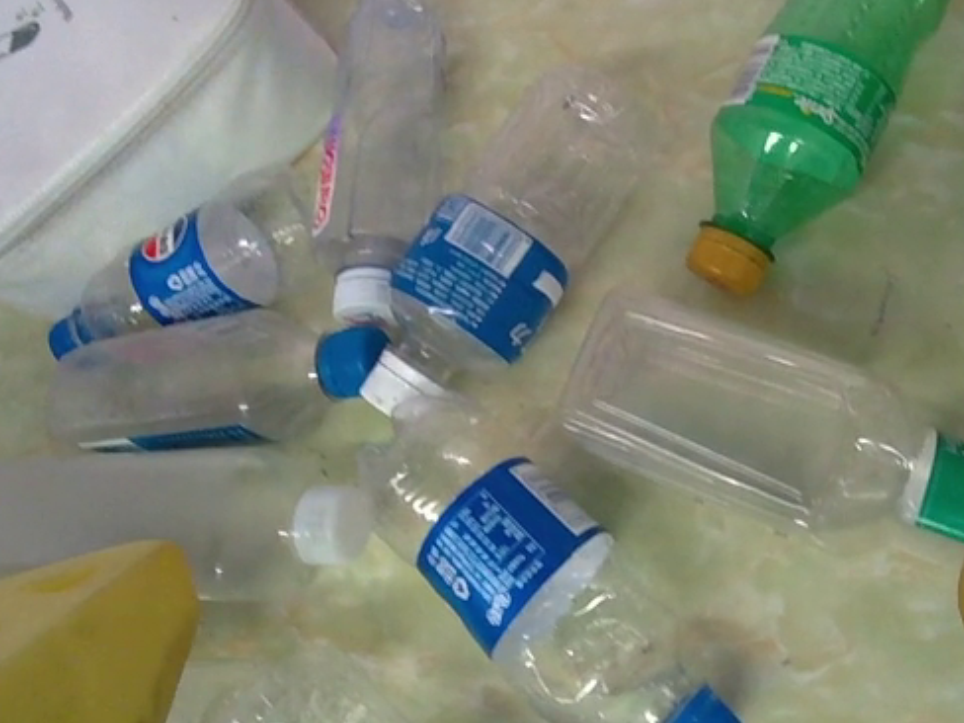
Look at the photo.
Input: If the cap at (723, 259) slid straight toward the gripper, which way would it move across this image, left or right?
Output: Left.
Input: In which direction, left or right, would the green bottle at (803, 119) travel across the frame if it were taken away from the middle?
Output: Right.
